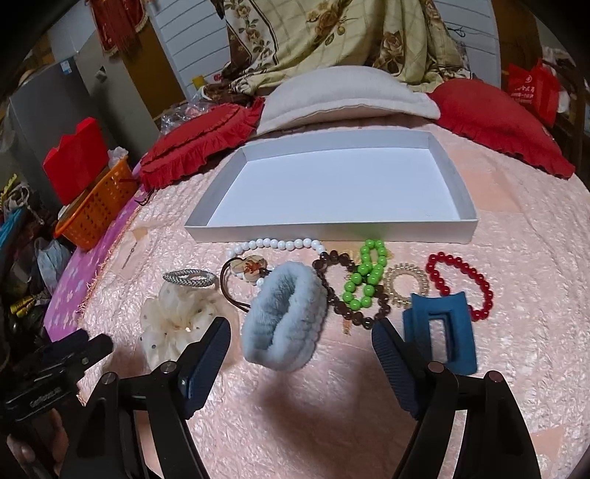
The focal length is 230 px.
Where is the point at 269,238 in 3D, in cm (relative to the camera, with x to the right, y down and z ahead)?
(-3.0, -2.4, 24.2)

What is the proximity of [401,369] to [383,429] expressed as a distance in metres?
0.085

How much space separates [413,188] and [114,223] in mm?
665

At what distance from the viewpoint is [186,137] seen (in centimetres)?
40.6

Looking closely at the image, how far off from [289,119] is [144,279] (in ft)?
1.297

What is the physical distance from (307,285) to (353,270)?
0.062 m

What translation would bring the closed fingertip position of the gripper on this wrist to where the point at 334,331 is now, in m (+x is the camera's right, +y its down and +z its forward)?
(0.029, 0.019, 0.045)

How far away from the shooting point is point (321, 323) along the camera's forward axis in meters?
0.171

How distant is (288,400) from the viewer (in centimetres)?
14.9

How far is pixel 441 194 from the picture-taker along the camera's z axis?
0.748ft

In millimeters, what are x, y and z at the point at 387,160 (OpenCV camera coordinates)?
(132, -147, 290)

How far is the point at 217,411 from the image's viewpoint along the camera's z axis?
0.500ft

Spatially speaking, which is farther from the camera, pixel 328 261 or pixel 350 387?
pixel 328 261

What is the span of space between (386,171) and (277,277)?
220 mm

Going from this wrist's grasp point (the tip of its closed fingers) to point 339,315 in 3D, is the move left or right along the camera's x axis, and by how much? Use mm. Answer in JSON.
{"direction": "right", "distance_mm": 34}

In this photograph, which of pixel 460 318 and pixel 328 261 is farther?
pixel 328 261

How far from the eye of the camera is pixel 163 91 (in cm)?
91.4

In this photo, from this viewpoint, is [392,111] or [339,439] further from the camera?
[392,111]

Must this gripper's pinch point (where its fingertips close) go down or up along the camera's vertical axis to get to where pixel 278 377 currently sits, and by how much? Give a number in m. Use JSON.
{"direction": "down", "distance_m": 0.054}

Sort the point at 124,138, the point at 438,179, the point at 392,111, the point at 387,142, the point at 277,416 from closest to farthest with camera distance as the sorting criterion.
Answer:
the point at 277,416 < the point at 438,179 < the point at 387,142 < the point at 392,111 < the point at 124,138

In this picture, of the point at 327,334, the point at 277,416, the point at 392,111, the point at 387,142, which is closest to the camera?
the point at 277,416

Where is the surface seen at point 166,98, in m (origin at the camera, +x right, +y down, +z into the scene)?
(-0.805, -1.008, 0.964)

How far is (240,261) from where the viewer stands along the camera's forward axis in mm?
232

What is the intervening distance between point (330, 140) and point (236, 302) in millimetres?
285

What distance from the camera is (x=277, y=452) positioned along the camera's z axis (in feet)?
0.406

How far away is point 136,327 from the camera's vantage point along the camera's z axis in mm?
229

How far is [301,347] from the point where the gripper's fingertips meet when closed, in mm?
31
